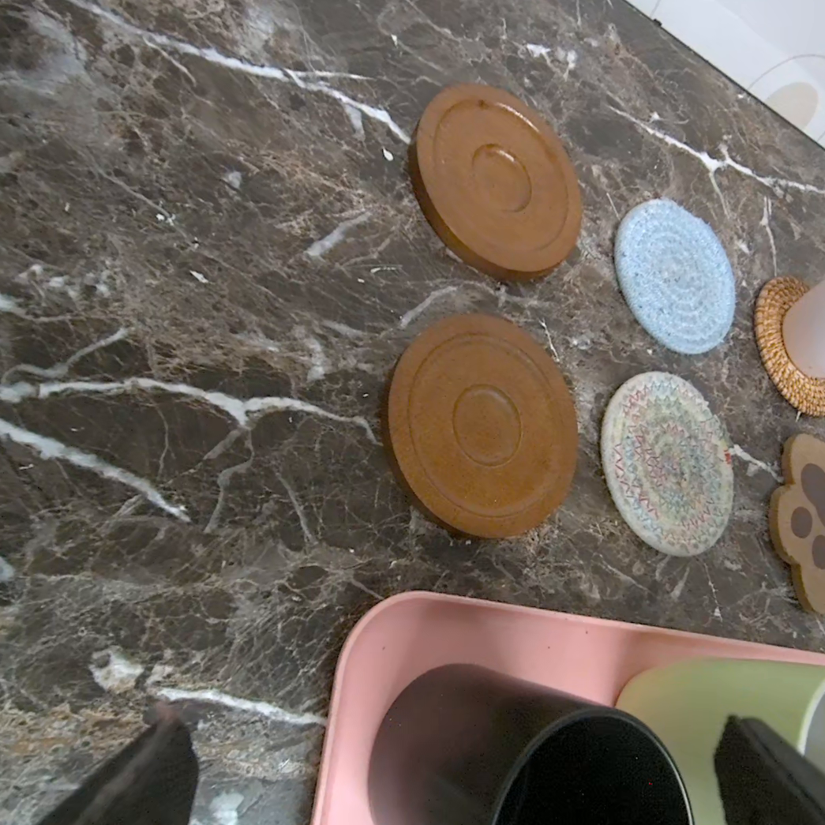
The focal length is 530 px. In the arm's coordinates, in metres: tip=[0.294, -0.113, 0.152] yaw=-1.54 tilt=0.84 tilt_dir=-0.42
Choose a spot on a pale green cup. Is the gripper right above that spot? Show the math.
Pale green cup: pixel (716, 699)
Where the gripper would land: (304, 666)
Gap right in the picture ≈ 0.168 m
Gap up in the picture ≈ -0.015 m
Picture right, in the arm's axes = (cos(yaw), sin(yaw)) = (cos(-1.54), sin(-1.54)) = (0.031, -1.000)
Picture up, in the arm's axes = (-sin(yaw), cos(yaw)) = (1.000, 0.031)
Move = gap right × picture right + gap up × picture up = 0.168 × (0.031, -1.000) + (-0.015) × (1.000, 0.031) = (-0.010, -0.168) m
Goal = tip + move = (0.294, -0.113) + (-0.010, -0.168) = (0.284, -0.281) m
Distance to move = √((-0.010)² + (-0.168)²) = 0.168 m
Lined up (within 0.02 m)? 0.168 ≥ 0.02, so no
